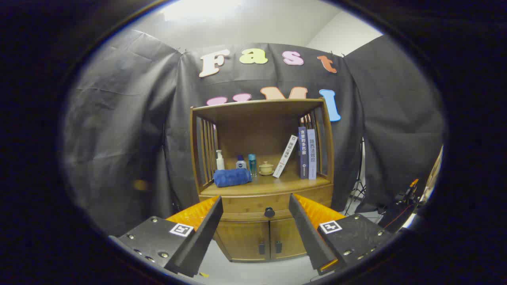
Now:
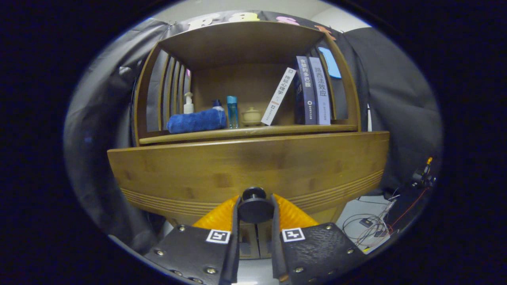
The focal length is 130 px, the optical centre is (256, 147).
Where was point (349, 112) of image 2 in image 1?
[328, 170]
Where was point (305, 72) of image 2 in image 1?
[303, 142]
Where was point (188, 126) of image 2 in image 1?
[230, 183]
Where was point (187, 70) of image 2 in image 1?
[213, 125]
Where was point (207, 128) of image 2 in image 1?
[241, 183]
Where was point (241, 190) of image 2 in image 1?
[267, 220]
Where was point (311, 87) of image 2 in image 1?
[306, 154]
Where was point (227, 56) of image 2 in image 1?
[245, 118]
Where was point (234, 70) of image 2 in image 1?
[251, 126]
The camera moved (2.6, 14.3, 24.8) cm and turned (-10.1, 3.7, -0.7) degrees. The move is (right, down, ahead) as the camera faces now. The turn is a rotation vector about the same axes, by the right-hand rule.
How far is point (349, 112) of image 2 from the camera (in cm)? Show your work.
Same point in image 1: (328, 170)
Lens distortion: too large to triangulate
Depth by eye ≈ 26.2 cm
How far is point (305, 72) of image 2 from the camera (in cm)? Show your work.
Same point in image 1: (303, 142)
Lens distortion: too large to triangulate
Depth by eye ≈ 31.3 cm
